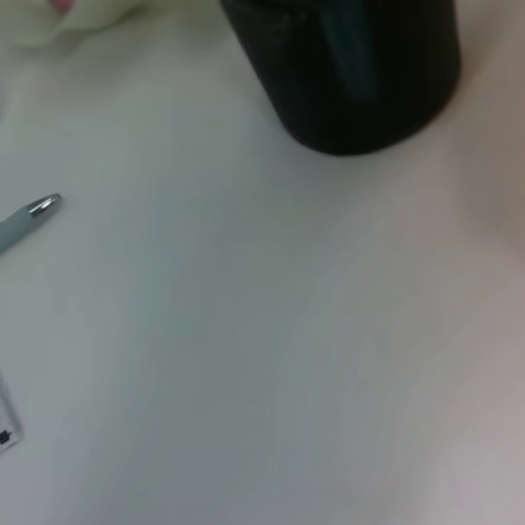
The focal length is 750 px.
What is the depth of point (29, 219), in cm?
36.9
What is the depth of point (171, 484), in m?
0.304
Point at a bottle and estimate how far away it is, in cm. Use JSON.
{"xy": [355, 73], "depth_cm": 26.7}
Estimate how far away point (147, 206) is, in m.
0.351
